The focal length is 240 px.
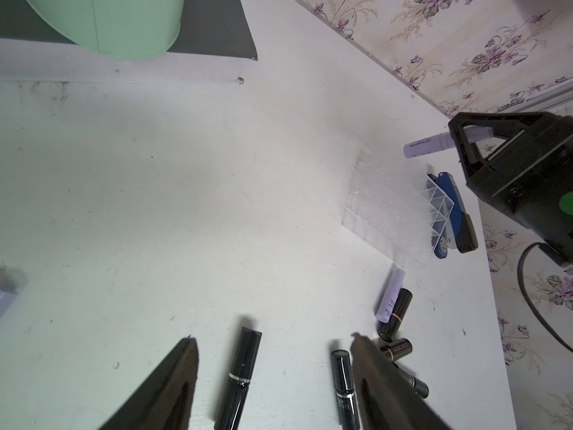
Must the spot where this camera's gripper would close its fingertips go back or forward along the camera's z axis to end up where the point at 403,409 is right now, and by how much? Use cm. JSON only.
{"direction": "back", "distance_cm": 3.2}

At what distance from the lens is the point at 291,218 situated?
0.961 feet

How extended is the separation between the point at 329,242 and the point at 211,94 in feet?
0.718

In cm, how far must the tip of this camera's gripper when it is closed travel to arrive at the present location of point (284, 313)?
17.7

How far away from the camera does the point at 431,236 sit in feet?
1.541

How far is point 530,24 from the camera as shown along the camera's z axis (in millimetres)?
473

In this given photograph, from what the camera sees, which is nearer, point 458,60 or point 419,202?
point 419,202

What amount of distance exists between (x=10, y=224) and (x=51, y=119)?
7.9 centimetres

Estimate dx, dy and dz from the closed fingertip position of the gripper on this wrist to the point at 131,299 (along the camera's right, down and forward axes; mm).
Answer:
(-121, 14, 94)

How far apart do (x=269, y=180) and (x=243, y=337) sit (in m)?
0.158

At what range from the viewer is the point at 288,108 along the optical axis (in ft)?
1.060

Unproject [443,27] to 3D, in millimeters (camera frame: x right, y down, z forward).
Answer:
(301, -336, 471)

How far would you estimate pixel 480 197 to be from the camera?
19.4 centimetres

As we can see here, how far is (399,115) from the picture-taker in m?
0.492

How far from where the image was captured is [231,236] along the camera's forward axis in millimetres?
246

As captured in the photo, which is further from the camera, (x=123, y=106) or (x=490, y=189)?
(x=123, y=106)

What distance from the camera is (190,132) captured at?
0.791 feet

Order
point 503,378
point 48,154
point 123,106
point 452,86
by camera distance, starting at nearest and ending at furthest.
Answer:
point 48,154
point 123,106
point 503,378
point 452,86

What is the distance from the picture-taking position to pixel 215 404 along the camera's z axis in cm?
21.1

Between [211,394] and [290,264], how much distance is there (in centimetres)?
13.6

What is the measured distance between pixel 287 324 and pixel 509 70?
28.54 inches

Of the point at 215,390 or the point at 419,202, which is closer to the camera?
the point at 215,390

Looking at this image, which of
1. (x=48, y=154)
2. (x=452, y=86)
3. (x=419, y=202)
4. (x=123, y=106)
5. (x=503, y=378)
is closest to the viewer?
(x=48, y=154)

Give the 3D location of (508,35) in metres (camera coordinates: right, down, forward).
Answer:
(0.436, -0.332, 0.490)

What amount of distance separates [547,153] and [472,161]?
2.09 inches

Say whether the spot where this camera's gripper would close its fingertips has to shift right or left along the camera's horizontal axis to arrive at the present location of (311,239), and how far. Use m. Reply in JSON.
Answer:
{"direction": "right", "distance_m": 0.035}

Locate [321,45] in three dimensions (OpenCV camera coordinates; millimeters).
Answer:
(55, -256, 389)
